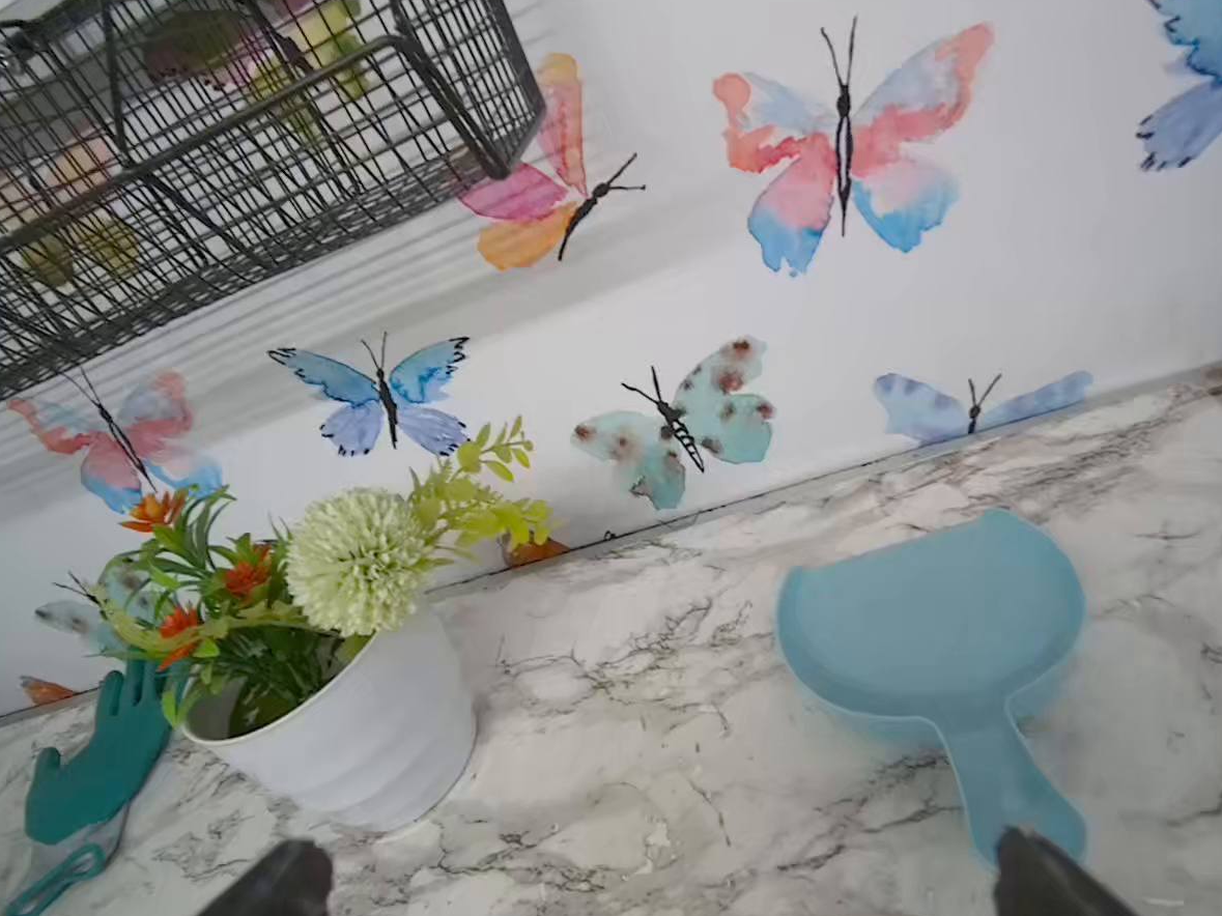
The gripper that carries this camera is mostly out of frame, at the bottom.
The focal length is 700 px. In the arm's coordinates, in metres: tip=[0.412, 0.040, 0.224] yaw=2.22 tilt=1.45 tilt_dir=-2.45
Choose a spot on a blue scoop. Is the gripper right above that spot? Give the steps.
Blue scoop: pixel (933, 622)
Going straight down, the gripper lands: below the picture
Error right in the picture ≈ 0.082 m
Error up in the picture ≈ 0.208 m
Picture right, in the arm's axes = (cos(yaw), sin(yaw)) = (cos(2.22), sin(2.22)) = (-0.605, 0.797)
Picture up, in the arm's axes = (-sin(yaw), cos(yaw)) = (-0.797, -0.605)
Move = error right × picture right + error up × picture up = 0.082 × (-0.605, 0.797) + 0.208 × (-0.797, -0.605) = (-0.215, -0.060) m
Target = tip + move = (0.412, 0.040) + (-0.215, -0.060) = (0.197, -0.020) m
Distance to move = √((-0.215)² + (-0.060)²) = 0.223 m
Lined up (within 0.02 m)? 0.223 ≥ 0.02, so no
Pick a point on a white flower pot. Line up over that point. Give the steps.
White flower pot: pixel (353, 733)
Going straight down, the gripper lands: below the picture
Error right in the picture ≈ -0.197 m
Error up in the picture ≈ 0.167 m
Picture right, in the arm's axes = (cos(yaw), sin(yaw)) = (cos(2.22), sin(2.22)) = (-0.605, 0.797)
Picture up, in the arm's axes = (-sin(yaw), cos(yaw)) = (-0.797, -0.605)
Move = error right × picture right + error up × picture up = -0.197 × (-0.605, 0.797) + 0.167 × (-0.797, -0.605) = (-0.014, -0.258) m
Target = tip + move = (0.412, 0.040) + (-0.014, -0.258) = (0.398, -0.218) m
Distance to move = √((-0.014)² + (-0.258)²) = 0.258 m
Lined up to begin with (within 0.02 m)? 0.258 ≥ 0.02, so no
